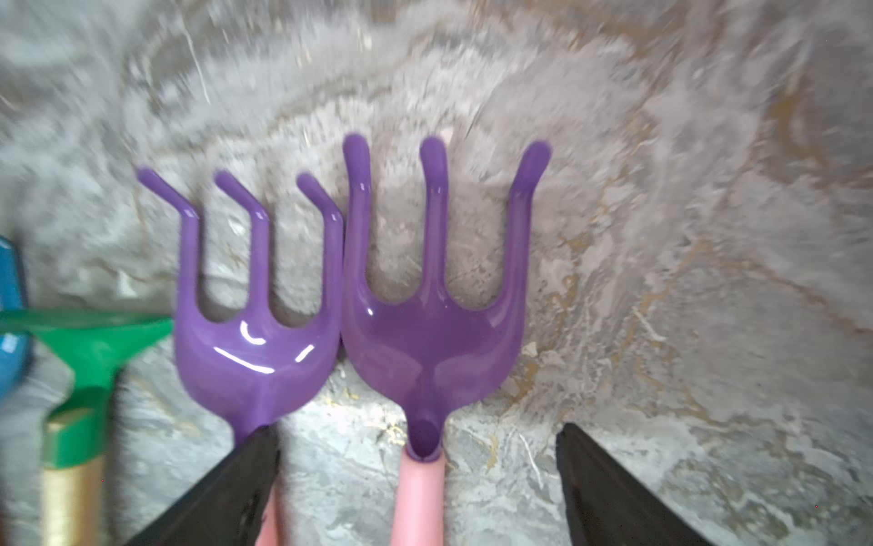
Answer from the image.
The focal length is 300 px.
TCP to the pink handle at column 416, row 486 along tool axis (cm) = 0.5
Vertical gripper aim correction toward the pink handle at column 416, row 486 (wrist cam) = down
